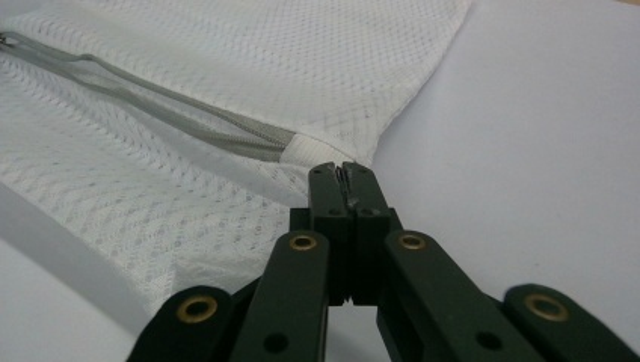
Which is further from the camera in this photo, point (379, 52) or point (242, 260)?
point (379, 52)

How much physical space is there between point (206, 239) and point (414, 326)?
3.75 inches

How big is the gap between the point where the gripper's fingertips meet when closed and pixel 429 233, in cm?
6.2

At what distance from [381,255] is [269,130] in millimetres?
117

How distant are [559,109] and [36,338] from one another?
29.6cm

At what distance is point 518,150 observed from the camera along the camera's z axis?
0.187 meters

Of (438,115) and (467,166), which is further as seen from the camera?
(438,115)

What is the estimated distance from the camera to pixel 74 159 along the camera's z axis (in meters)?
0.172

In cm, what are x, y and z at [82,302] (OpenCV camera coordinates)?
(-9.7, 5.0, 13.3)

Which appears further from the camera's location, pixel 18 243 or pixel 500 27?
pixel 500 27

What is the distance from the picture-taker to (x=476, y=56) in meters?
0.246

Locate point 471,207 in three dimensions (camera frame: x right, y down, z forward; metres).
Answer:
(0.076, 0.013, 0.162)

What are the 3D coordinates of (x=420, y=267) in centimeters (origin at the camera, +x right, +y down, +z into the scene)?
(2.0, 1.7, 6.4)

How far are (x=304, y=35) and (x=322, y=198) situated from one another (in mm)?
208

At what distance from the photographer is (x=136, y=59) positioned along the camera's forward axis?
210 millimetres

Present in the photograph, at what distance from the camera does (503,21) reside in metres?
0.281

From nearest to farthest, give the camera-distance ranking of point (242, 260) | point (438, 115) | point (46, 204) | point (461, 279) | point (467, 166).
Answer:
point (461, 279) → point (242, 260) → point (46, 204) → point (467, 166) → point (438, 115)

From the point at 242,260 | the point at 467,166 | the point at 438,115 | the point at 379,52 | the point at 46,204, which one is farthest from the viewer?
the point at 379,52

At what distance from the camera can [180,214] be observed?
14.6cm

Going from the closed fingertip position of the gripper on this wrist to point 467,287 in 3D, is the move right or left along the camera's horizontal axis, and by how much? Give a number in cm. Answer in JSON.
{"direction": "right", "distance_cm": 1.7}

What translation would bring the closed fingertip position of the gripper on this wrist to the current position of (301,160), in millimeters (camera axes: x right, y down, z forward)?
(-18, -16, 45)

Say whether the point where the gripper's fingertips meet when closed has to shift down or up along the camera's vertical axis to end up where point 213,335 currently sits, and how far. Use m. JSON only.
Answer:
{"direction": "down", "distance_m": 0.017}

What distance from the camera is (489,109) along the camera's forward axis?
0.209 metres

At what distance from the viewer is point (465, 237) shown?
0.152m

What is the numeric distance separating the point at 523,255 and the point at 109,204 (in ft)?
0.618

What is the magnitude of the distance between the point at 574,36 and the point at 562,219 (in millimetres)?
196

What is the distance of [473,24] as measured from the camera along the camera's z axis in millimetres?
276
